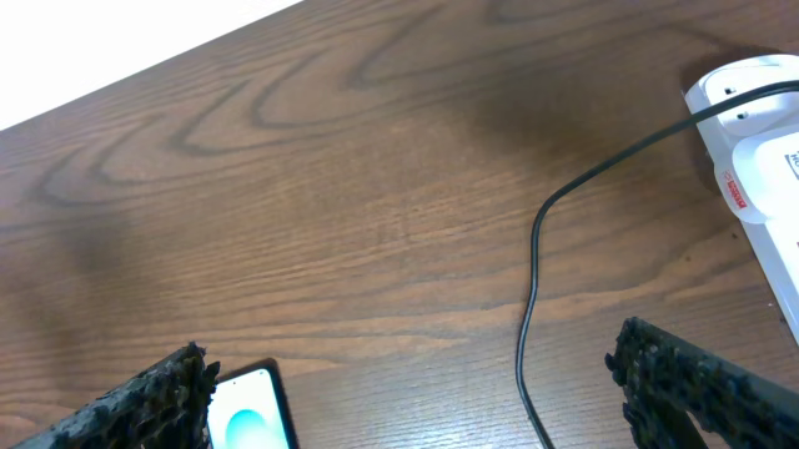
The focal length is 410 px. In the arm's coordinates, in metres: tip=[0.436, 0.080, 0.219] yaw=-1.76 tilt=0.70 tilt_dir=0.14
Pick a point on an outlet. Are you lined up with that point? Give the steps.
Outlet: pixel (767, 112)
Spot straight below the gripper: (476, 335)
Offset right in the picture: about 0.189 m
Offset up in the picture: about 0.140 m
Picture right, in the arm's axes = (cos(yaw), sin(yaw)) = (cos(-1.76), sin(-1.76)) = (-0.188, -0.982)
Picture up, in the arm's axes = (-sin(yaw), cos(yaw)) = (0.982, -0.188)
Move = offset right * picture right + offset up * picture up = 0.189 * (-0.188, -0.982) + 0.140 * (0.982, -0.188) = (0.102, -0.212) m
New position = tip + move = (0.436, 0.080) + (0.102, -0.212) = (0.538, -0.132) m
Distance to move = sqrt(0.102^2 + (-0.212)^2) = 0.235 m
Lined up (within 0.02 m)? 0.235 >= 0.02, so no
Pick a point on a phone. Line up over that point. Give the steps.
Phone: pixel (251, 424)
Spot straight below the gripper: (476, 335)
Offset right in the picture: about -0.187 m
Offset up in the picture: about -0.077 m
Picture right, in the arm's axes = (cos(yaw), sin(yaw)) = (cos(-1.76), sin(-1.76)) = (-0.188, -0.982)
Picture up, in the arm's axes = (-sin(yaw), cos(yaw)) = (0.982, -0.188)
Move = offset right * picture right + offset up * picture up = -0.187 * (-0.188, -0.982) + (-0.077) * (0.982, -0.188) = (-0.040, 0.198) m
New position = tip + move = (0.436, 0.080) + (-0.040, 0.198) = (0.396, 0.278) m
Distance to move = sqrt((-0.040)^2 + 0.198^2) = 0.202 m
Lined up before the move (within 0.02 m)? 0.202 >= 0.02, so no
